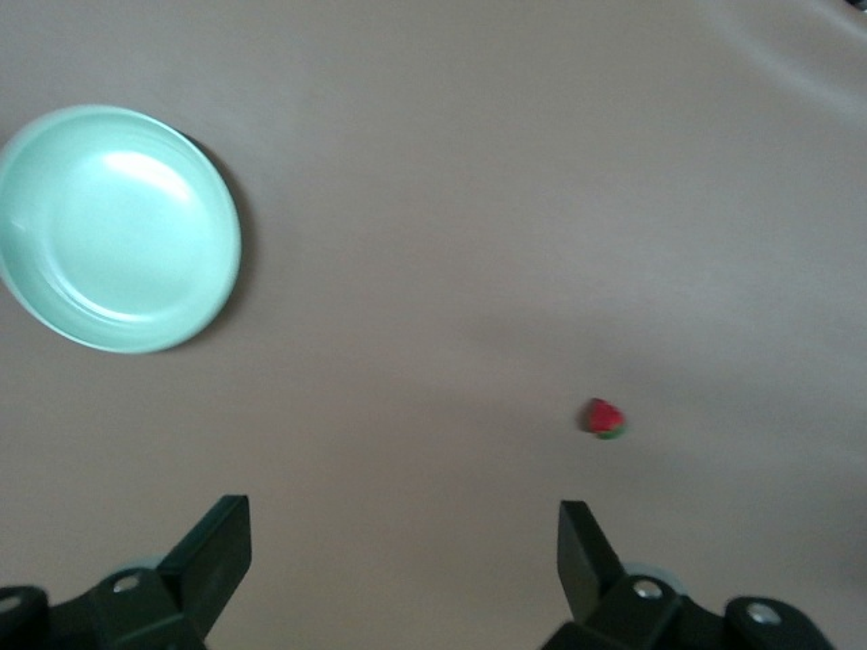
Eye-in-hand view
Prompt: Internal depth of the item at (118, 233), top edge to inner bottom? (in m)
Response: 0.019 metres

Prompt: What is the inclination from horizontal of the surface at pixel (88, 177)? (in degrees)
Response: 6°

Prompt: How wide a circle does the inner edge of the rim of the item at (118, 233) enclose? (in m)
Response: 0.189 metres

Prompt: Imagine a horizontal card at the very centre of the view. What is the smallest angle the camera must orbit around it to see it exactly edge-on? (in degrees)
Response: 80°

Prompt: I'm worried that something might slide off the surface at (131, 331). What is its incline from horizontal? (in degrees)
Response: 26°

